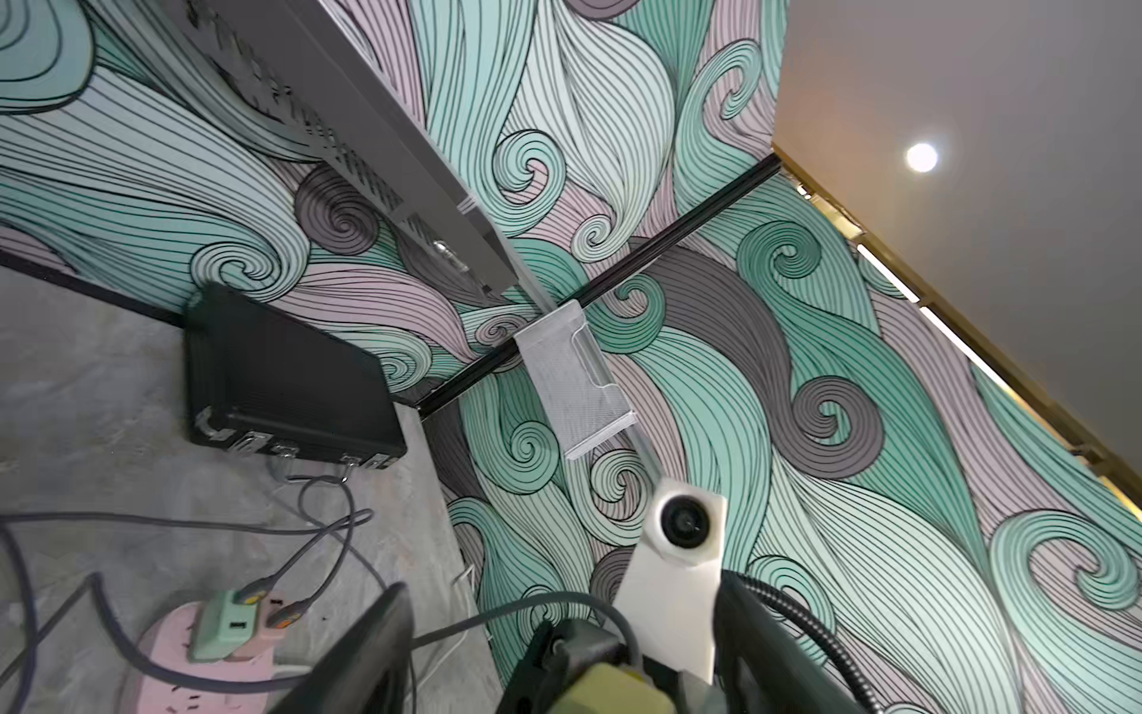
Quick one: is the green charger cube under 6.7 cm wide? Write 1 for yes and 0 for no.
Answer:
1
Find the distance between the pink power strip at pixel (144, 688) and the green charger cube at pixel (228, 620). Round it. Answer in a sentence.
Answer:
The Euclidean distance from the pink power strip at pixel (144, 688) to the green charger cube at pixel (228, 620) measures 6 cm.
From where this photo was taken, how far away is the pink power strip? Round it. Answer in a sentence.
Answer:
Looking through the camera, the pink power strip is about 30 cm away.
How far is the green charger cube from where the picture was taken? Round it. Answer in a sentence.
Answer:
In this image, the depth of the green charger cube is roughly 33 cm.
